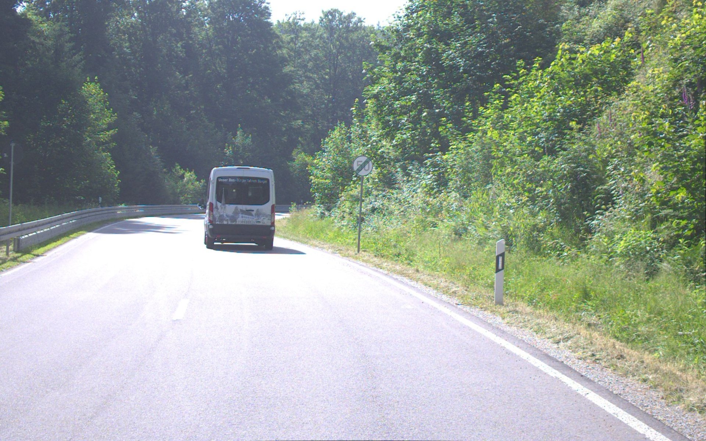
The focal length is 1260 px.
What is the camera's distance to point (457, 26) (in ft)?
153

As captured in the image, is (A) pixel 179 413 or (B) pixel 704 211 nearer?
(A) pixel 179 413

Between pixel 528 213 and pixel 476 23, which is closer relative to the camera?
pixel 528 213

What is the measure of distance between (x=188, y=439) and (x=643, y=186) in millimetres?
15306

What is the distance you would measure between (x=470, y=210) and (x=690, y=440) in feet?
93.0

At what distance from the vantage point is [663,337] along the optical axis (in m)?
14.9

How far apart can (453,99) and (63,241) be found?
15.5 m

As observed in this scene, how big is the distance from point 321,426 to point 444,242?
25809 millimetres

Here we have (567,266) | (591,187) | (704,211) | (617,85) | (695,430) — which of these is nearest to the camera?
(695,430)

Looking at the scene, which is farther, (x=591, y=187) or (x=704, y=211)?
(x=591, y=187)

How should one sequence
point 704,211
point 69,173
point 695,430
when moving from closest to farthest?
point 695,430, point 704,211, point 69,173

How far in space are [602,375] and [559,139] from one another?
59.0ft

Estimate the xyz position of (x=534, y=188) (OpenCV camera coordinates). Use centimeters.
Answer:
(439, -65, 3012)

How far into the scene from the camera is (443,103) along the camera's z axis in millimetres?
52233

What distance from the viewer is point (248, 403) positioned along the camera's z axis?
31.2 feet

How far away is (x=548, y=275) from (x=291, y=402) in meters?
13.3

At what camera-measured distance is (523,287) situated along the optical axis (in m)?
22.5

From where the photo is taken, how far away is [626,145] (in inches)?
1004

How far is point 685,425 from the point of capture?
8716mm

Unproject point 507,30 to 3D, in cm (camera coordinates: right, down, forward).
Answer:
(617, -727, 4969)

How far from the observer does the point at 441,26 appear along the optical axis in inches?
1901

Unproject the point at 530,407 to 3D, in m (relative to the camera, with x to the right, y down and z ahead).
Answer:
(1.34, 1.42, 9.40)

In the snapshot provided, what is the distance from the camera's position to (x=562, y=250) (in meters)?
25.1
